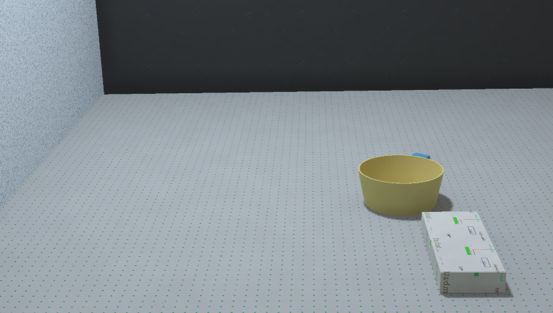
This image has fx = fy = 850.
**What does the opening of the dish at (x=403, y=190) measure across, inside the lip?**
about 10.8cm

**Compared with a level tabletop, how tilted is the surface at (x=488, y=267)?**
about 0 deg

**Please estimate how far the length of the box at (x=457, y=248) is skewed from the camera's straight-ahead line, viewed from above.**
about 3 deg

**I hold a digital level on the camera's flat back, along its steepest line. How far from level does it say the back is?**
about 71 deg

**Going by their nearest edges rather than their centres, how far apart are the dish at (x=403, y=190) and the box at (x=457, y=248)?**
about 4.2cm

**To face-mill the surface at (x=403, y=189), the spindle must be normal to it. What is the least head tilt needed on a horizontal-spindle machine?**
about 9 deg

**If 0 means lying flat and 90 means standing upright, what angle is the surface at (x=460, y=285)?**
about 90 deg

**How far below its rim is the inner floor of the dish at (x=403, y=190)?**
about 3.9cm

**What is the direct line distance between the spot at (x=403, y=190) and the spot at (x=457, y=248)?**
about 15.2cm

